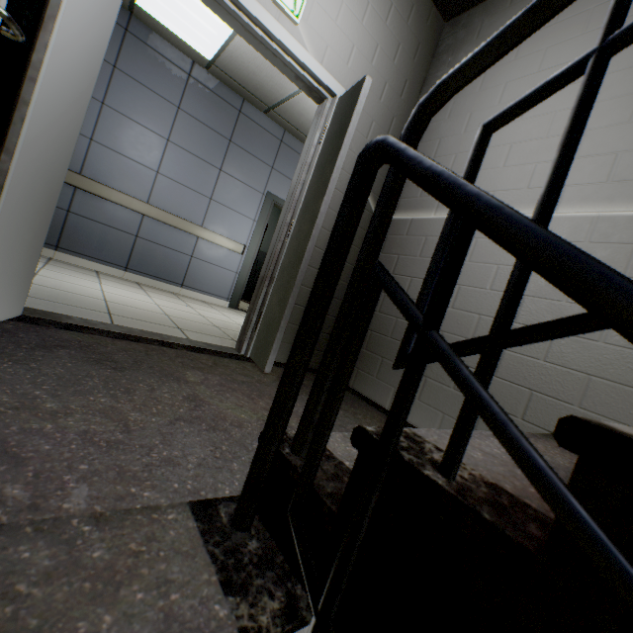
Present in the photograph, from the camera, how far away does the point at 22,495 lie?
0.63m

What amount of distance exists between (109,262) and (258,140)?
3.07 meters

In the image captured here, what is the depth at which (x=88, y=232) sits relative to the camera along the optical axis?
431 centimetres

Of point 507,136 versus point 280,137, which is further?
point 280,137

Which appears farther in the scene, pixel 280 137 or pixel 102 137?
pixel 280 137

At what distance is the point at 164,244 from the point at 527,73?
15.4 ft

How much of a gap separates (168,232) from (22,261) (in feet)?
12.2

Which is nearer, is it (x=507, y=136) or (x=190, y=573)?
(x=190, y=573)

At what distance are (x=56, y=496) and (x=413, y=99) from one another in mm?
3506

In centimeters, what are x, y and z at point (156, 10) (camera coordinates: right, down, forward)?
(-194, -371, 384)

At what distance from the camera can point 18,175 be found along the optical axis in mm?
1205

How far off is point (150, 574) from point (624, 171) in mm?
2475

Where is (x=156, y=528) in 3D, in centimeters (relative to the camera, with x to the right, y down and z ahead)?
(-33, 44, 66)

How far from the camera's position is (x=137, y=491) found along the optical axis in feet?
2.44

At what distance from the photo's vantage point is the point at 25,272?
150 cm

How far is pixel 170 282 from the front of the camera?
16.6 ft

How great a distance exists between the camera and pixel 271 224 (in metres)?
9.85

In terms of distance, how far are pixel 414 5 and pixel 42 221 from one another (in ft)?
10.5

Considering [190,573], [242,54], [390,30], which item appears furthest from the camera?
[242,54]

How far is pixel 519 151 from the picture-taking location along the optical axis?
2.06 m

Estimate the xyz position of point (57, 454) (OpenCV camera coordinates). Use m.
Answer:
(-0.63, 0.34, 0.77)

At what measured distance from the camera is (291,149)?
5.72 metres

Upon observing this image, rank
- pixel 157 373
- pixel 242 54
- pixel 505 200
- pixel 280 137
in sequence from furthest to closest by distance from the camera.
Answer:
1. pixel 280 137
2. pixel 242 54
3. pixel 505 200
4. pixel 157 373
